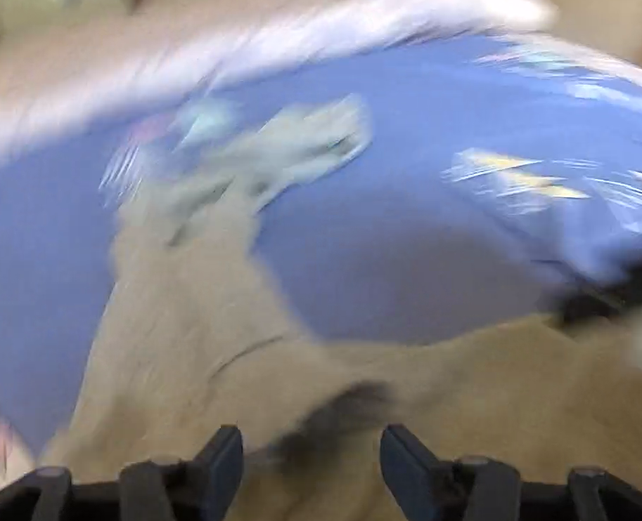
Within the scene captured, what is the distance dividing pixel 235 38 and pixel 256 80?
7.9cm

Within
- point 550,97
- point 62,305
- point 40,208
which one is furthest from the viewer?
point 550,97

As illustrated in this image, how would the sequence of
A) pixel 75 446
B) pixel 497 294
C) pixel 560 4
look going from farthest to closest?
pixel 560 4 > pixel 497 294 > pixel 75 446

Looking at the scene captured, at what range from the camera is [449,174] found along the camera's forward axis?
451 mm

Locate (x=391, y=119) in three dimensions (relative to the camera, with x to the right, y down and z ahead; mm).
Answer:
(80, -163, 585)

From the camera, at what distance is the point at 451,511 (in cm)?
8.9

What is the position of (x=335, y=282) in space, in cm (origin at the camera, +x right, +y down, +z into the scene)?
(0.9, 1.4, 33.8)

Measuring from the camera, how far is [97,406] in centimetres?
25.9

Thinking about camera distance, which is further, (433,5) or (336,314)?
(433,5)

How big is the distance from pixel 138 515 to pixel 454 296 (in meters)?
0.262

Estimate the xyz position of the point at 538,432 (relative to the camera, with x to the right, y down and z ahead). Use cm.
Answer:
(9.9, 7.6, 21.5)

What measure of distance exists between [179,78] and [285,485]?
2.324 feet

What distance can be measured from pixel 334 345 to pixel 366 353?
0.83 inches

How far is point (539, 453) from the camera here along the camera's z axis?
0.673ft

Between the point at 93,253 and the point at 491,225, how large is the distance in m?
0.321

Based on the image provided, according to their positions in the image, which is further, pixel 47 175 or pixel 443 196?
pixel 47 175

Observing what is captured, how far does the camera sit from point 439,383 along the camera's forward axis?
0.242 m

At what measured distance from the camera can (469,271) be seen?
33.1cm

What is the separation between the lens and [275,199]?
1.470 feet

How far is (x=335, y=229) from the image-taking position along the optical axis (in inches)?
15.51

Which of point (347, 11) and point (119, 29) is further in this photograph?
point (119, 29)

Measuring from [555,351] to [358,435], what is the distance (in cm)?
11.7

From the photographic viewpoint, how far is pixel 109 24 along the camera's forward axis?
1179 millimetres
